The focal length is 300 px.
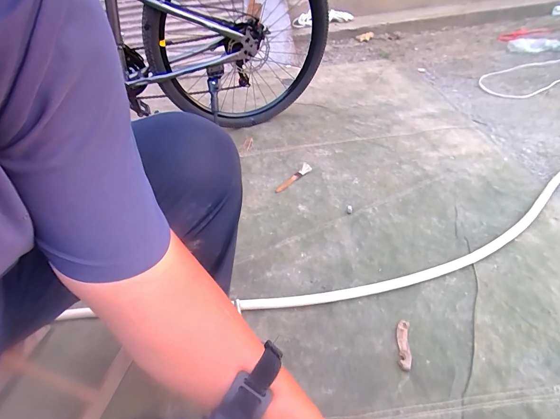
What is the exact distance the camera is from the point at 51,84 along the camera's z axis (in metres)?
0.14

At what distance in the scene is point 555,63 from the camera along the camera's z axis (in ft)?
4.80

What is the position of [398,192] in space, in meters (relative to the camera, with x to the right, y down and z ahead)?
(0.353, -0.051, 0.902)

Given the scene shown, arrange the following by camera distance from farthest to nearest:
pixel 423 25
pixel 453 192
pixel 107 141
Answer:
pixel 423 25
pixel 453 192
pixel 107 141

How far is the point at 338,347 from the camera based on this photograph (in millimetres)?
603

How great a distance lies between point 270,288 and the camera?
70.7 cm

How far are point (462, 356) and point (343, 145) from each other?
2.457ft

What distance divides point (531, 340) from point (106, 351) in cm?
85.5

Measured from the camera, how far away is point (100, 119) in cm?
17.5

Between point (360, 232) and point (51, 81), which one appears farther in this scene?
point (360, 232)

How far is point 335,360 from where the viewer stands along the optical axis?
585 mm

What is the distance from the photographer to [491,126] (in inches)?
44.34

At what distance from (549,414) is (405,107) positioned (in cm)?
106.3

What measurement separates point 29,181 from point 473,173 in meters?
1.06

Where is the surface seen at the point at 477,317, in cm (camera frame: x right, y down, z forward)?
(40.2, 22.0, 61.9)

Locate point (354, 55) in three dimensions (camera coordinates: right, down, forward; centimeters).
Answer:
(43.7, -90.3, 177.6)

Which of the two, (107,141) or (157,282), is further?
(157,282)

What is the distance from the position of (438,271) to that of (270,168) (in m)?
0.61

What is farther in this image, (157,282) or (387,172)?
(387,172)

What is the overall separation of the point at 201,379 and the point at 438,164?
961 millimetres

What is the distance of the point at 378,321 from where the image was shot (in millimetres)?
630

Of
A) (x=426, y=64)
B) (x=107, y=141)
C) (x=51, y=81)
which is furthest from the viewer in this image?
(x=426, y=64)

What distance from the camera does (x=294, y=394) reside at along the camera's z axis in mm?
276
